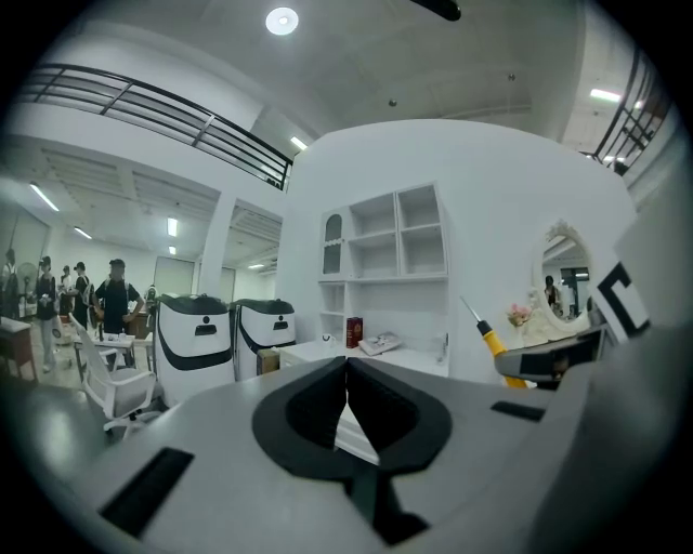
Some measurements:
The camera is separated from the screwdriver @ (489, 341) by 0.16 m.
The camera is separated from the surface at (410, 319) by 1.17 m.
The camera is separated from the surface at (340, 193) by 1.82 m.
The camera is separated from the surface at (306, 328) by 1.84 m.
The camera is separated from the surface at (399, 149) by 1.44 m.
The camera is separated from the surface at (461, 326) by 0.96 m.
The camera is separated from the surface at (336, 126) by 3.28 m.
